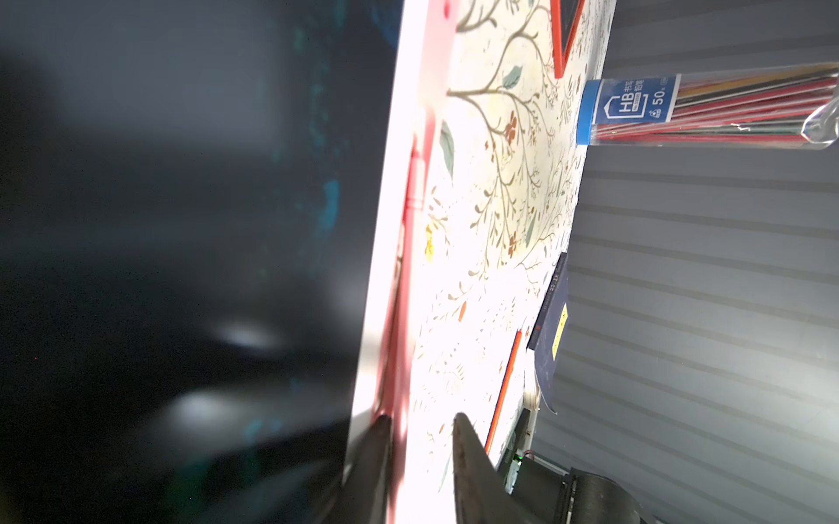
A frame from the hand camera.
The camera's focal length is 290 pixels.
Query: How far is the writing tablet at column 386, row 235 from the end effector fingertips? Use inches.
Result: 2.4in
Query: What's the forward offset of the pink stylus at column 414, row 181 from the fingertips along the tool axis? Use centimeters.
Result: 2.4cm
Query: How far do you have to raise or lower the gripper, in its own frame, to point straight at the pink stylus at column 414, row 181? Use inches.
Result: 2.7in up
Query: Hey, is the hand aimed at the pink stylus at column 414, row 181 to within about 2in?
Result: no
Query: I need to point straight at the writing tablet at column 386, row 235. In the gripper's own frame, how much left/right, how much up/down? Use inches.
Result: 0.3in to the left and 2.3in up
